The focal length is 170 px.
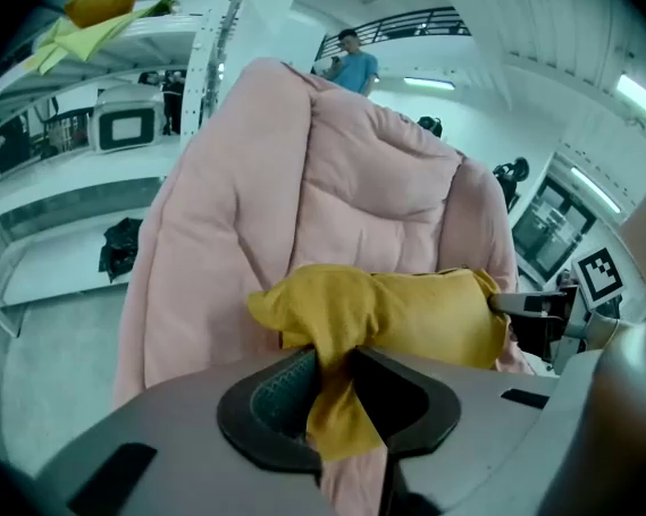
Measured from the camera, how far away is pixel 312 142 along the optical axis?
259 mm

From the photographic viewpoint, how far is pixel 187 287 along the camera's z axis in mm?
120

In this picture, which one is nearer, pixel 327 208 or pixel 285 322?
pixel 285 322

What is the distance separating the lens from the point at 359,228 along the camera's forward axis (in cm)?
31.9

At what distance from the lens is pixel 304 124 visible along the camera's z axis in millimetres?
235

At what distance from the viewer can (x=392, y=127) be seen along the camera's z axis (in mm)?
256

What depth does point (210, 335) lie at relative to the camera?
0.121m

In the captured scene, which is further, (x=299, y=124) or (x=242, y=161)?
(x=299, y=124)

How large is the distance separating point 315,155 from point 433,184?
0.814ft

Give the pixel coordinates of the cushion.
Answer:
(408,314)

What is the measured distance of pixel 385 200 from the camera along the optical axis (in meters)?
0.310

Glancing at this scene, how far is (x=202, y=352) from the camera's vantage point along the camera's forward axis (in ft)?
0.359

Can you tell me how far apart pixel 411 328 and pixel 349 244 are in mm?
226

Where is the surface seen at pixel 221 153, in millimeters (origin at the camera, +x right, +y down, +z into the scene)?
(-105, -108, 150)

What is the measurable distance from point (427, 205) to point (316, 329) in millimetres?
359

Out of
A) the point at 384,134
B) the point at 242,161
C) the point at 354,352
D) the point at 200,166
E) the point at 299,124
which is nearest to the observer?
the point at 354,352

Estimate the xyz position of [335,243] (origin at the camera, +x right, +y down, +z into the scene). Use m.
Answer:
(0.022, -0.026, 0.301)

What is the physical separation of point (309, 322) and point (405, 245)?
319 mm
